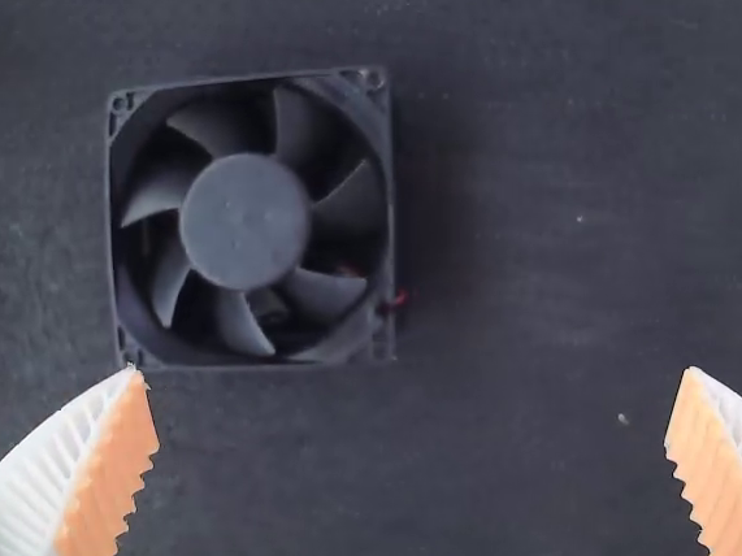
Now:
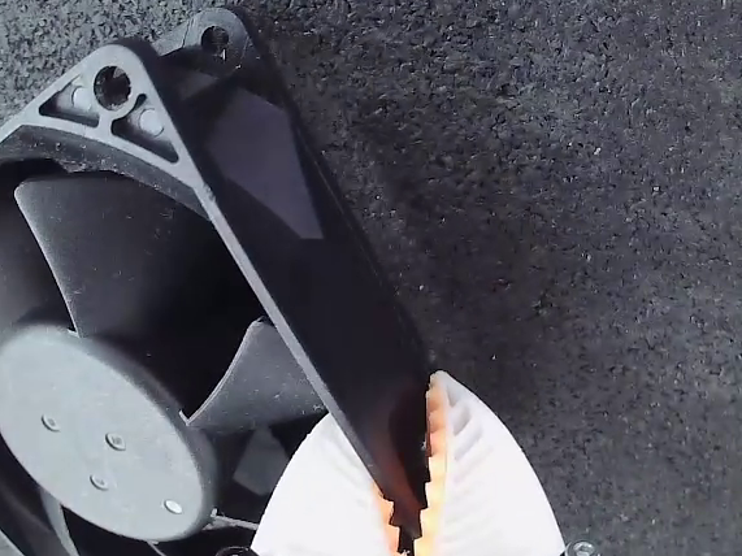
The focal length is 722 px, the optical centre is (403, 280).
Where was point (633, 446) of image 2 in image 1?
[512, 369]
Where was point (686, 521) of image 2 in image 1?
[546, 428]
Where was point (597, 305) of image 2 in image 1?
[493, 284]
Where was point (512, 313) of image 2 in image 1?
[453, 285]
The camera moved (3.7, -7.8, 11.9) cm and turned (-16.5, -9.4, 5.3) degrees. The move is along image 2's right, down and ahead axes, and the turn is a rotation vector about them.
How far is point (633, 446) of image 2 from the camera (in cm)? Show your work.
In image 1: (512, 369)
Lens distortion: too large to triangulate
Estimated depth ≈ 12.8 cm
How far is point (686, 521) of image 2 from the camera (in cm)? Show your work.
In image 1: (546, 428)
Lens distortion: too large to triangulate
Estimated depth ≈ 13.6 cm
